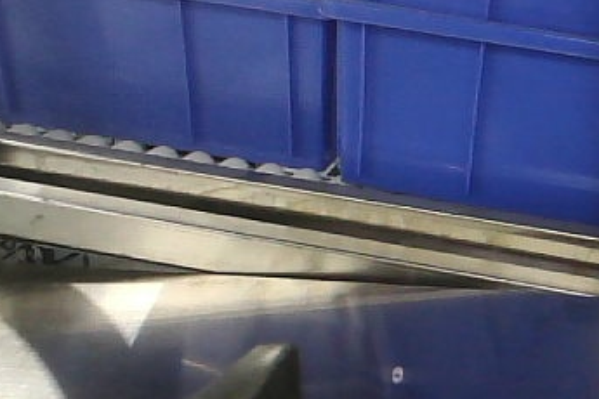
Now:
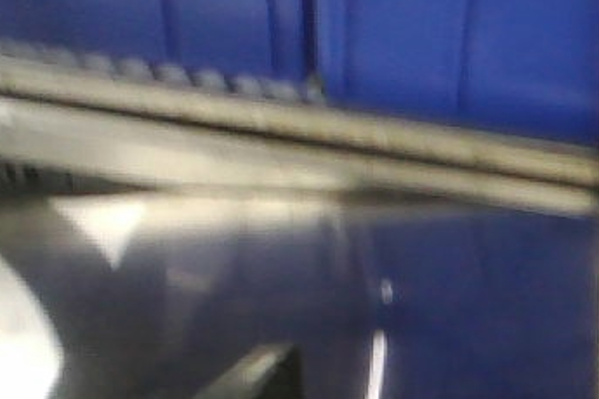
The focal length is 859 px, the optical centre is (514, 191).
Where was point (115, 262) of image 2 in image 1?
[131, 343]
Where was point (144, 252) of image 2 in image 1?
[160, 334]
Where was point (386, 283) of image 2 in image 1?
[398, 368]
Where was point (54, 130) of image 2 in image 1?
[78, 213]
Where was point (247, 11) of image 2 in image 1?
[270, 96]
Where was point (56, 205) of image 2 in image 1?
[76, 286]
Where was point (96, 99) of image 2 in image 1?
[120, 182]
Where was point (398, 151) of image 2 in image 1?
[412, 233]
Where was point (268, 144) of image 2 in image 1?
[285, 226]
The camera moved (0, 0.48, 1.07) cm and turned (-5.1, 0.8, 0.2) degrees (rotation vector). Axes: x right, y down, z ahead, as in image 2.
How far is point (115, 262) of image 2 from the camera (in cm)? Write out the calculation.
Same point in image 1: (131, 343)
Lens distortion: small
Without the rotation = (131, 343) rotated by (5.1, -0.8, -0.2) degrees = (122, 267)
Parallax in x = 122 - 115 = 7 px, too small to triangulate
Depth by eye ~ 61.3 cm
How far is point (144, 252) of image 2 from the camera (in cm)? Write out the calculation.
Same point in image 1: (160, 334)
Lens distortion: small
Without the rotation = (160, 334) rotated by (5.1, -0.8, -0.2) degrees = (150, 258)
Parallax in x = 150 - 144 = 6 px, too small to triangulate
Depth by eye ~ 62.3 cm
